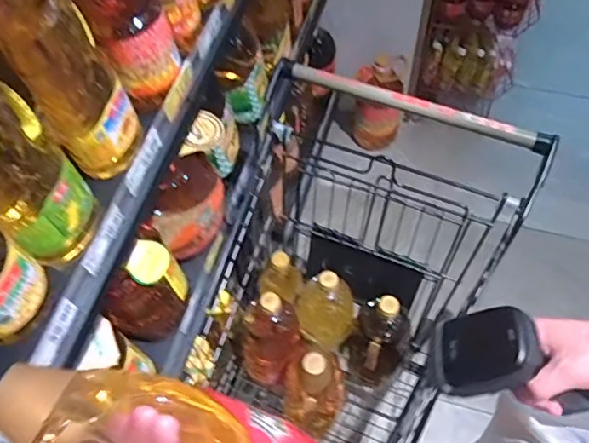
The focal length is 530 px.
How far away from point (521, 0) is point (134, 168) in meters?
1.150

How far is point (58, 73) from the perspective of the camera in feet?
1.966

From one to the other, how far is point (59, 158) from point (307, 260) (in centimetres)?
52.7

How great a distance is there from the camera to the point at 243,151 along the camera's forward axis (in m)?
1.166

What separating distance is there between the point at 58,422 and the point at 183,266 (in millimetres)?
690

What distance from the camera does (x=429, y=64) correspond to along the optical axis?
161.2cm

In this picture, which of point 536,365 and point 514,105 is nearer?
point 536,365

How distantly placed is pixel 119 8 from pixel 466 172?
1.307 meters

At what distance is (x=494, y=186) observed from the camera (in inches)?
67.66

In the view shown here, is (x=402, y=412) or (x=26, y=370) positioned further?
(x=402, y=412)

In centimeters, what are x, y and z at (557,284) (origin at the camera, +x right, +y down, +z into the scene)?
(75.4, 17.9, 151.2)

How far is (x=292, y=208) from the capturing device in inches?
38.17

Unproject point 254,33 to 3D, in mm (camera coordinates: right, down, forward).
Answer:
(-89, -412, 1160)

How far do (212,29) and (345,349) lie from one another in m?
0.659

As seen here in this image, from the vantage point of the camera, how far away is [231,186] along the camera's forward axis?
1.151 meters

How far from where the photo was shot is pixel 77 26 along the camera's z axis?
23.40 inches

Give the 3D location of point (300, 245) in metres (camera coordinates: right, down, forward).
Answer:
(0.012, 0.046, 1.008)

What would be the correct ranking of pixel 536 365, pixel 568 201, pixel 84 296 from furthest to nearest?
pixel 568 201 > pixel 84 296 > pixel 536 365

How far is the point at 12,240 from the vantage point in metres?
0.598

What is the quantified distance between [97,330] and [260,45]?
726 mm

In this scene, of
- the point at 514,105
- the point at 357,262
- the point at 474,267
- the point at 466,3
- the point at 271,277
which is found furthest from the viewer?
the point at 514,105

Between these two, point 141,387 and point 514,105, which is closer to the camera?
point 141,387

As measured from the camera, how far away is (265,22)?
1196 mm
